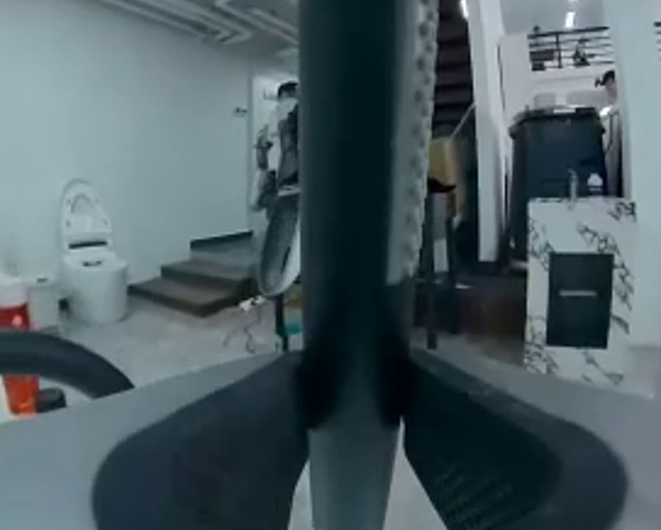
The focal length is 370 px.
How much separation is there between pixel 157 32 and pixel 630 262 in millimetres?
4859

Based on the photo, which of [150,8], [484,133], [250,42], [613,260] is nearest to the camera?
[613,260]

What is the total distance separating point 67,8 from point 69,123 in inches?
45.10

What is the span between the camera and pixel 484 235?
8.835 feet

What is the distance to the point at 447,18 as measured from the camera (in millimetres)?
3238

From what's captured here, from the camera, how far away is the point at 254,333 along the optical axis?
9.153 feet

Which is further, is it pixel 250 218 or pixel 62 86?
pixel 250 218

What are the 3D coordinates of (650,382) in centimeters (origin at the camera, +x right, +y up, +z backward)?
(165.1, -72.5, -161.0)

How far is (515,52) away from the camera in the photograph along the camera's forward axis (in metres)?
3.375

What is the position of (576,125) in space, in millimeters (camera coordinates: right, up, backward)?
(1782, 922, -2190)

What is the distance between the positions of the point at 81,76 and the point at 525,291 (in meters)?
4.293

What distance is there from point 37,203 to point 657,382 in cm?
463.3

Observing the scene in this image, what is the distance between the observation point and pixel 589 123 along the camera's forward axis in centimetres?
215.3

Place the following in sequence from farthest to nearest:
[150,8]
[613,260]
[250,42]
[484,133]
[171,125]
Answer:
[250,42], [171,125], [150,8], [484,133], [613,260]

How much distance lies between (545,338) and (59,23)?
4622 mm

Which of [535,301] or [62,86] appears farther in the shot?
[62,86]

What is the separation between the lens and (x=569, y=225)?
1.666 meters

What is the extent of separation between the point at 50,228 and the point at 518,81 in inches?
197.20

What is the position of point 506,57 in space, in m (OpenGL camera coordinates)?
(1.981, 2.245, -3.397)

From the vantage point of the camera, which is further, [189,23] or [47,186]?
[189,23]

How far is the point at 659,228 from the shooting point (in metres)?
1.796

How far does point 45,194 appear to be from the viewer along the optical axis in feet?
9.508

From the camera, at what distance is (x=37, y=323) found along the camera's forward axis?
8.226 feet
